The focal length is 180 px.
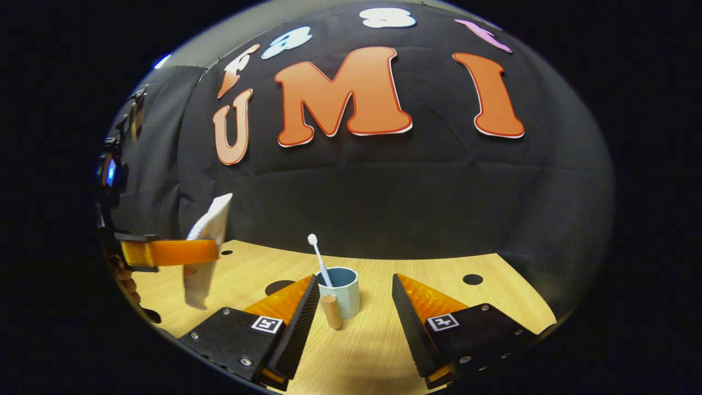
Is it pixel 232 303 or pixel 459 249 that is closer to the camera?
pixel 232 303

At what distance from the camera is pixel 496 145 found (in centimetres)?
29.2

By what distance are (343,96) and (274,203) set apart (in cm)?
42.1

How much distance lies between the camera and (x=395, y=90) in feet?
1.066

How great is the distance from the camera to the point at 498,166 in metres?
0.307

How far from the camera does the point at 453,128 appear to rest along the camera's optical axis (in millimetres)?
320

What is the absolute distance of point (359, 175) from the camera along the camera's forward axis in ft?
1.408

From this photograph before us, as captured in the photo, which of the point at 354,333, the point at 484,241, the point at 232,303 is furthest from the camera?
the point at 484,241

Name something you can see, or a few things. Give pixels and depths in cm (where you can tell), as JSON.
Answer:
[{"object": "light blue cup", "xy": [340, 291], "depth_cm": 22.6}, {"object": "white toothbrush", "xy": [318, 258]}, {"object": "dark round coaster", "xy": [279, 286]}, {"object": "short wooden peg", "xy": [332, 311], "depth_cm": 20.8}]

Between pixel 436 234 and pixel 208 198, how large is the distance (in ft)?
3.269

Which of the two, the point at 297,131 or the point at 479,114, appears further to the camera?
the point at 297,131

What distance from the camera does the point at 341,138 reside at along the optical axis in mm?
410

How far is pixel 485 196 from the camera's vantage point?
13.47 inches

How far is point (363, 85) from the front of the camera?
1.107 feet

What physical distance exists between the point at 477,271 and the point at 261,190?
27.67 inches

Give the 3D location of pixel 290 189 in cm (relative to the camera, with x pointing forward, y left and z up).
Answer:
(50.5, 18.5, 4.3)

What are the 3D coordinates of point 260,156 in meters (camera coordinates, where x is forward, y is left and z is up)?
(0.499, 0.298, 0.170)

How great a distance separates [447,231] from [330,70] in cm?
57.9
